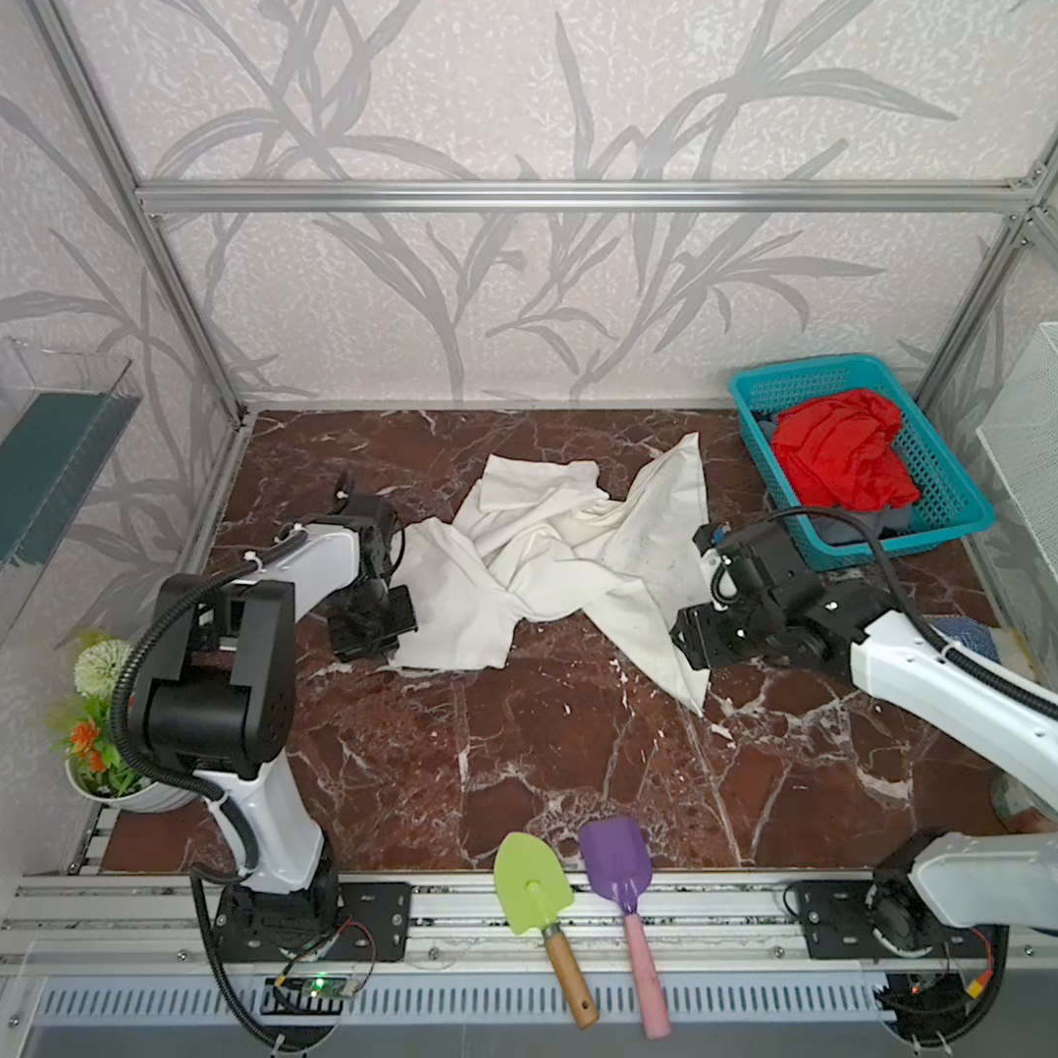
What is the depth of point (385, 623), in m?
0.852
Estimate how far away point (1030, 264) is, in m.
1.026
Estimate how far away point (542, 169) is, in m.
0.970
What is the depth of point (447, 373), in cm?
123.8
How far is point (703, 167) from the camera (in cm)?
97.2
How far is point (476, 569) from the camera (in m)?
0.986
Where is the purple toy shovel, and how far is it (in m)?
(616, 851), 0.790 m
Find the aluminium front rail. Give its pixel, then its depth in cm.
(39, 924), 76.3 cm
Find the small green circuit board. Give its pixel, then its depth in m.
(308, 995), 0.721 m
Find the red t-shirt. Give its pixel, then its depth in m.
(835, 454), 1.031 m
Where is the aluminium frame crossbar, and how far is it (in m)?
(963, 197), 0.974 m
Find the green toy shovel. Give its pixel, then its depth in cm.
(533, 894), 76.3 cm
